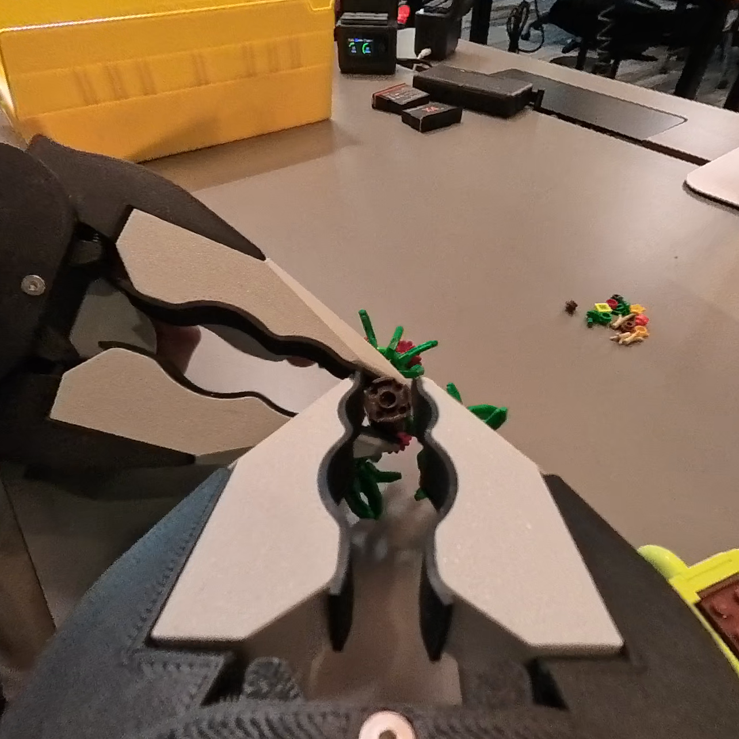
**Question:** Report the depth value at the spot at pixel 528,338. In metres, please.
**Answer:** 0.274 metres

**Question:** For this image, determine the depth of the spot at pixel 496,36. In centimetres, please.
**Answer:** 357.6 centimetres

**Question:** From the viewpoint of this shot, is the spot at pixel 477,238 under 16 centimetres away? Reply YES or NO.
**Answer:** NO

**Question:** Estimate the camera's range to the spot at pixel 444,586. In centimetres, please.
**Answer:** 6.7 centimetres

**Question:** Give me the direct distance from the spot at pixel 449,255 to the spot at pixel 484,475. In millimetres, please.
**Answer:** 272 millimetres

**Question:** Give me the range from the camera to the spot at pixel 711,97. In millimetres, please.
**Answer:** 2772 millimetres

